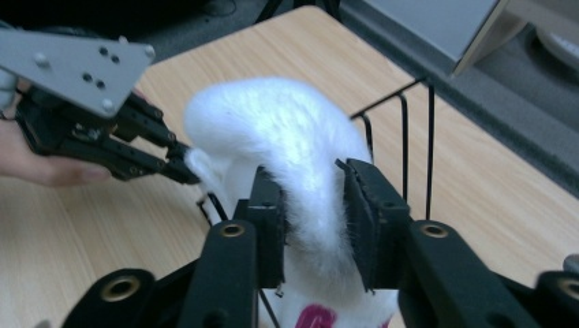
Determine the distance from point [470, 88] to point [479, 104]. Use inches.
About 3.8 in apart.
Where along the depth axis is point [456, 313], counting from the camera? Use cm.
4.7 cm or so.
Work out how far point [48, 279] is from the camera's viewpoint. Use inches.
Approximately 10.9 in.
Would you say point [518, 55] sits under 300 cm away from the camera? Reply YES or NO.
YES
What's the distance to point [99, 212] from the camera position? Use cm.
I'd estimate 31.5 cm.
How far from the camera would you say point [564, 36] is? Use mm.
1004 mm or so.
